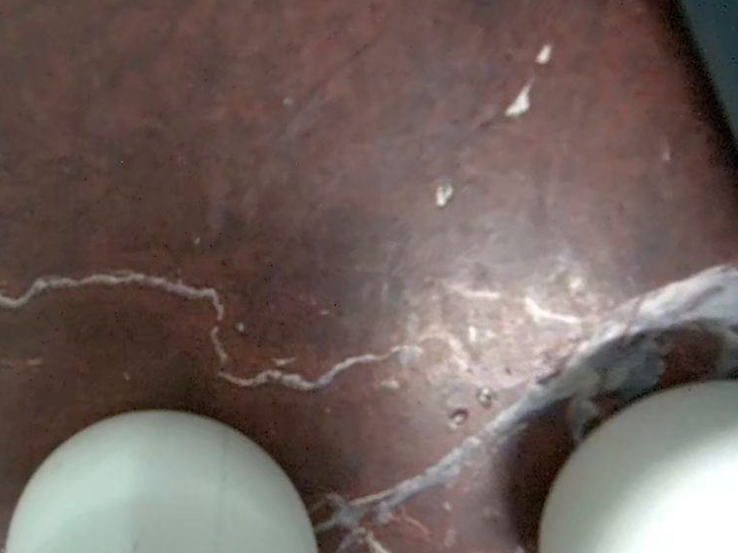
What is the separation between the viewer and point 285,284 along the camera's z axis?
0.344 ft

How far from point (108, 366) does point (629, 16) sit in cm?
8.9

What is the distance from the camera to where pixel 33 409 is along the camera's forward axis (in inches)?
3.93

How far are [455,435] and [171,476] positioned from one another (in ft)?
0.162

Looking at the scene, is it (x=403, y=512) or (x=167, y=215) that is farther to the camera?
(x=403, y=512)

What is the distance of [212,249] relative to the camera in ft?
0.331

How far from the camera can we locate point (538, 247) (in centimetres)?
11.3

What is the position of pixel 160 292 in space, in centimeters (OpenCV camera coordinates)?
(-3.3, 0.2, 10.0)

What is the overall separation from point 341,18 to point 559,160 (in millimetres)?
38

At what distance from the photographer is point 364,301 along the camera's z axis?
109mm

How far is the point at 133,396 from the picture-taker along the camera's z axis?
4.07 inches

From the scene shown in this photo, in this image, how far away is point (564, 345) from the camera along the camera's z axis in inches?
4.65

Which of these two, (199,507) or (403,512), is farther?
(403,512)

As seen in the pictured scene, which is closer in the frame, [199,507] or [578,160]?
[199,507]

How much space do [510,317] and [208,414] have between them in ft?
0.164

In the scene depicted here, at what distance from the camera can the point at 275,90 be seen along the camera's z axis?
3.84 inches

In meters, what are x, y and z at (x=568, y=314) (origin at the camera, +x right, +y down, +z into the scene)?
(0.028, 0.006, 0.117)

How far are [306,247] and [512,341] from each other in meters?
0.036

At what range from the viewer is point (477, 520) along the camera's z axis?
0.404 feet

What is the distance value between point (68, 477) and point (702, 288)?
10.0 centimetres

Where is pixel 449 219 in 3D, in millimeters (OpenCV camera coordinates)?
(10, -8, 108)
